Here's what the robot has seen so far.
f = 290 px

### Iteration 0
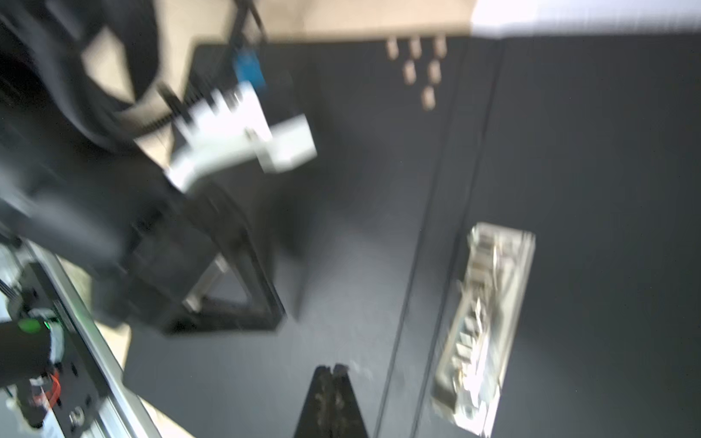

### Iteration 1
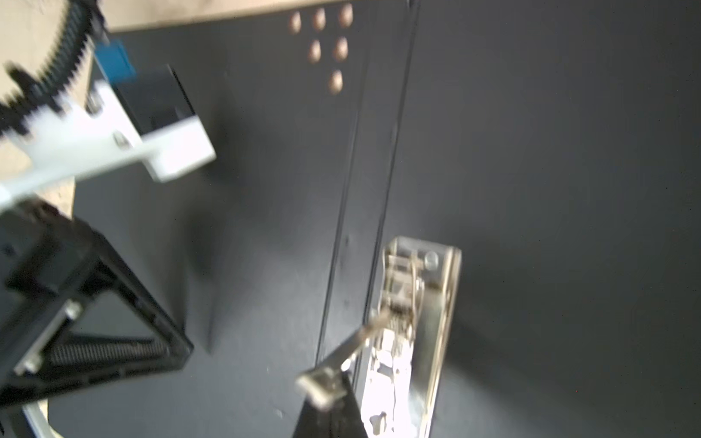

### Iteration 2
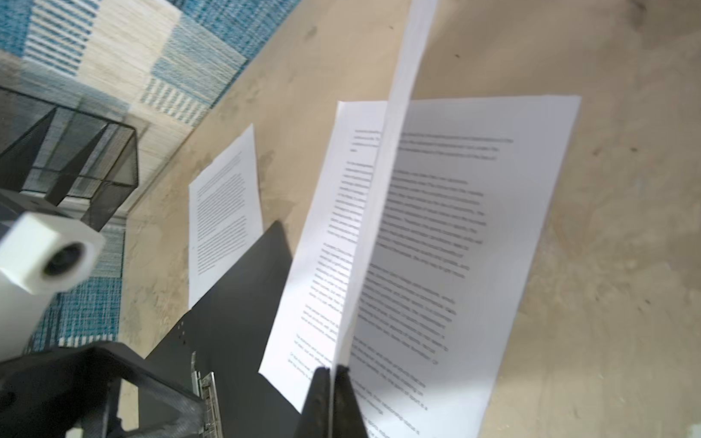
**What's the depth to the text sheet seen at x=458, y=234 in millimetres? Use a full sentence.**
The camera depth at the text sheet seen at x=458, y=234 is 230mm.

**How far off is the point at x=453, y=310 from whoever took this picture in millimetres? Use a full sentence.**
Measured from the camera, the point at x=453, y=310 is 223mm away.

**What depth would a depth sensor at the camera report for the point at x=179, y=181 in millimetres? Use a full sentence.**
The depth of the point at x=179, y=181 is 585mm.

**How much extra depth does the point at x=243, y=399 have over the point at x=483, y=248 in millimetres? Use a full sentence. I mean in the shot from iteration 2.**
From the camera, the point at x=243, y=399 is more distant than the point at x=483, y=248 by 128mm.

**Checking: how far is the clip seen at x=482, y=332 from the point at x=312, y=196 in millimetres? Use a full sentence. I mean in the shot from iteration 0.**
The actual distance between the clip seen at x=482, y=332 and the point at x=312, y=196 is close to 129mm.

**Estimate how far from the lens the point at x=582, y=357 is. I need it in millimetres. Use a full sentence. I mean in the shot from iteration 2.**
The distance from the camera to the point at x=582, y=357 is 178mm.

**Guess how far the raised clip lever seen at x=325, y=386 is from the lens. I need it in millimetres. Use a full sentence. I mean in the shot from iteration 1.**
Seen from the camera, the raised clip lever seen at x=325, y=386 lies at a depth of 81mm.

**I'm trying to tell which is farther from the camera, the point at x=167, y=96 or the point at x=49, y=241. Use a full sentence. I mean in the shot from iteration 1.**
Out of the point at x=167, y=96 and the point at x=49, y=241, the one further from the camera is the point at x=167, y=96.

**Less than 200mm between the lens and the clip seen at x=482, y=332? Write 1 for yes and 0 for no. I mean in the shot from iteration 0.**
1

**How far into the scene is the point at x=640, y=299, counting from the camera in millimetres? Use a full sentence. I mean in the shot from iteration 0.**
The distance from the camera to the point at x=640, y=299 is 144mm.

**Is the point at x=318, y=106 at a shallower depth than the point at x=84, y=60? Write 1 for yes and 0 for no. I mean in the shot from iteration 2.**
1

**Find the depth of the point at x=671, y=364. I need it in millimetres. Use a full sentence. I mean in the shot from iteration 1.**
The distance from the camera to the point at x=671, y=364 is 106mm.

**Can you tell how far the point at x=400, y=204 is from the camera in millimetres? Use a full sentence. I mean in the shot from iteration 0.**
The distance between the lens and the point at x=400, y=204 is 183mm.

